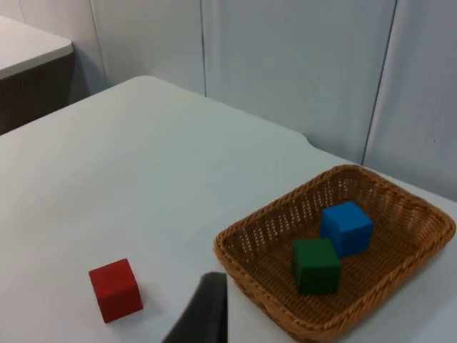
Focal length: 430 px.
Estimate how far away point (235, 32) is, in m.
0.877
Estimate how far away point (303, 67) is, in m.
0.814
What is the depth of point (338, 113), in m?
0.816
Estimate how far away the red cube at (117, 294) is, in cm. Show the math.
Physical size ≈ 6.7 cm
Endpoints: (107, 264), (125, 315)
Apparent size = √((125 − 107)² + (315 − 264)²) = 54 px
Depth = focal length × physical size ÷ apparent size = 430 × 6.7 ÷ 54 = 53.4 cm
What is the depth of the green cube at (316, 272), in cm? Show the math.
Physical size ≈ 6.8 cm
Endpoints: (315, 239), (317, 294)
Apparent size = √((317 − 315)² + (294 − 239)²) = 55 px
Depth = focal length × physical size ÷ apparent size = 430 × 6.8 ÷ 55 = 53.2 cm
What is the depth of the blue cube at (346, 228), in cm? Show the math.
Physical size ≈ 7.4 cm
Endpoints: (321, 236), (372, 221)
Apparent size = √((372 − 321)² + (236 − 221)²) = 53 px
Depth = focal length × physical size ÷ apparent size = 430 × 7.4 ÷ 53 = 60.0 cm
